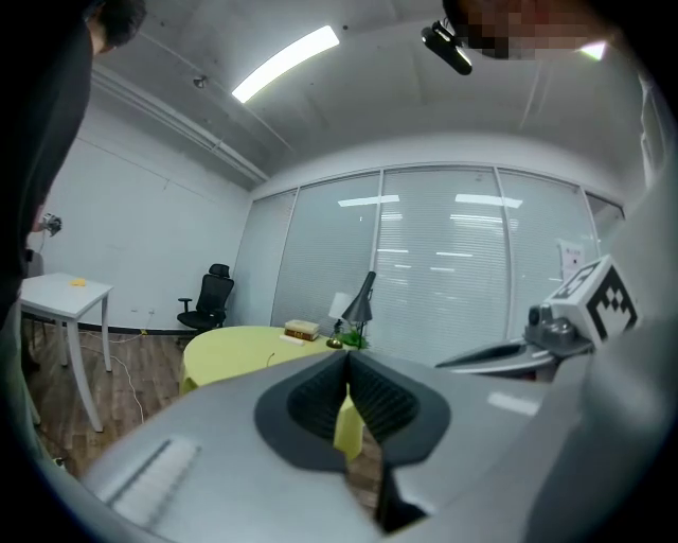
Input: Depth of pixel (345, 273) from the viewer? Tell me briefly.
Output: 1.46 meters.
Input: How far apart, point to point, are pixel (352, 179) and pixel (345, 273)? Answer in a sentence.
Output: That's roughly 1.07 meters.
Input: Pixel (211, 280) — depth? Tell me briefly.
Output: Roughly 2.03 meters.
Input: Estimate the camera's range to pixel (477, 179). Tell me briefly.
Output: Depth: 1.08 meters.
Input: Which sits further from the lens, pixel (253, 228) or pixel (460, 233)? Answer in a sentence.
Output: The farther one is pixel (253, 228).
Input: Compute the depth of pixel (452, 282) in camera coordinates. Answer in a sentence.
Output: It's roughly 1.07 meters from the lens.
